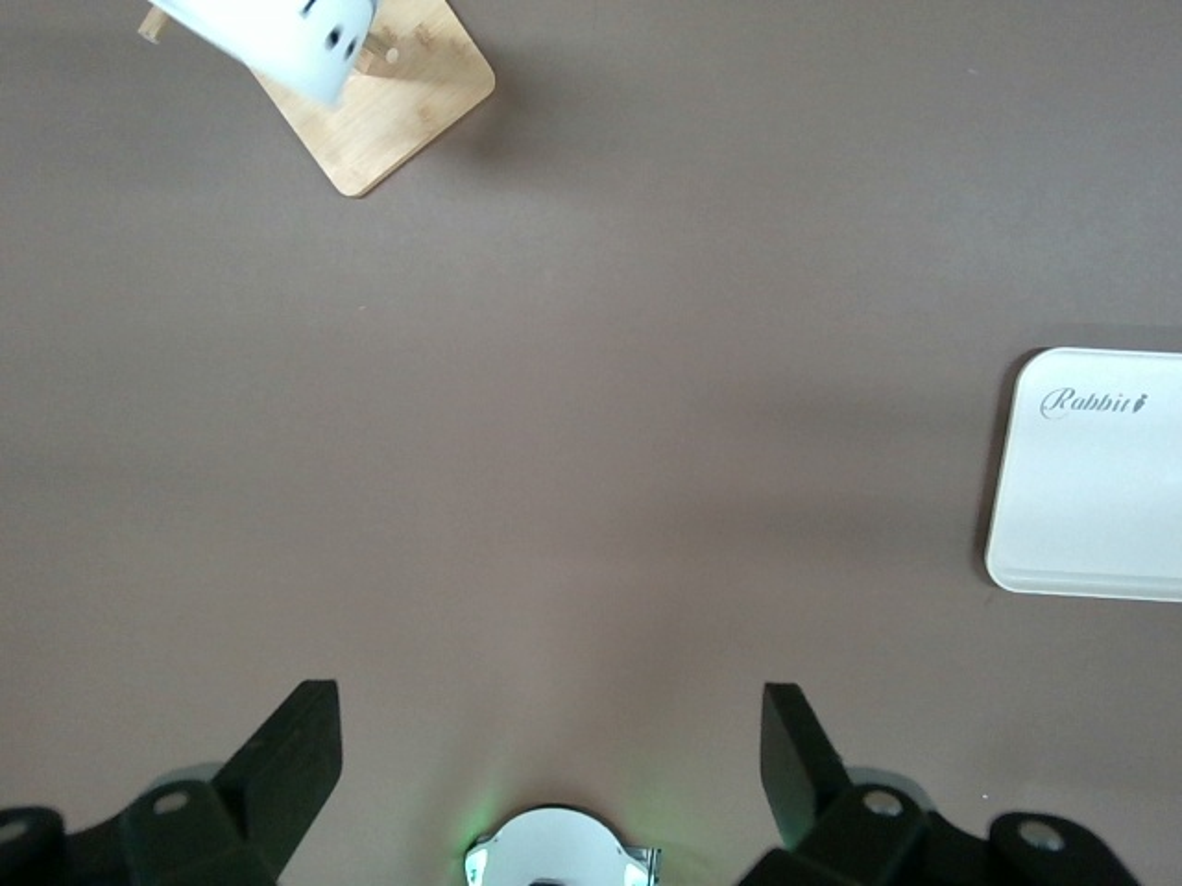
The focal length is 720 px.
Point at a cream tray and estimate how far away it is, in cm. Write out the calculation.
Position in the image: (1101, 469)
Edge pixels: (1081, 597), (1092, 349)
Apparent span = √((1092 - 1081)² + (597 - 349)²) = 248 px
Physical span ≈ 22.5 cm
Distance from the camera = focal length · physical span / apparent span = 720 · 22.5 / 248 = 65.3 cm
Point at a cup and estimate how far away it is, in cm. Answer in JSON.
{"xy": [277, 37], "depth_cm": 31.6}
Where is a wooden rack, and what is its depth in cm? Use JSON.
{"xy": [399, 104], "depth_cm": 57.7}
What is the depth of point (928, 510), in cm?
64.1
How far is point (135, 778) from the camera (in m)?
0.741
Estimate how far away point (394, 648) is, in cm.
69.5
